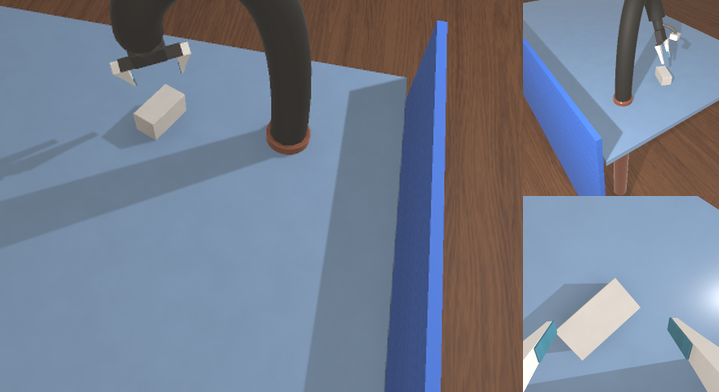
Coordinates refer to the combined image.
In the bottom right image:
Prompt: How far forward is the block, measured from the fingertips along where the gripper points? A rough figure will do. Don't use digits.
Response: six centimetres

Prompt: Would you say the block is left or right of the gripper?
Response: left

